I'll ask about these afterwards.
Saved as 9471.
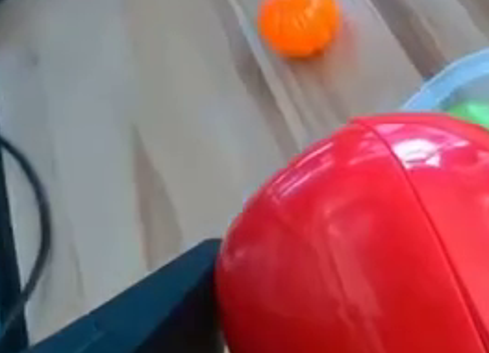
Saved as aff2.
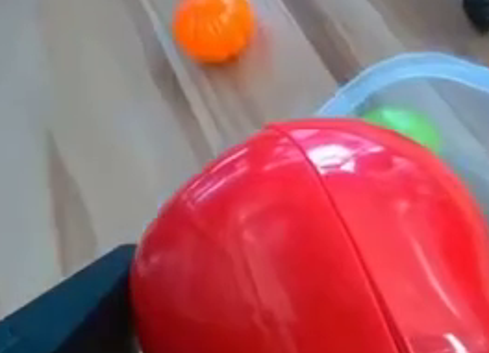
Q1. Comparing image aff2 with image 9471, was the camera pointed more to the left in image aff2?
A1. no

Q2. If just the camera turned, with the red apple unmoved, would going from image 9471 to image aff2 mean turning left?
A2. no

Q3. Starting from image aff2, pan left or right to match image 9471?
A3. left

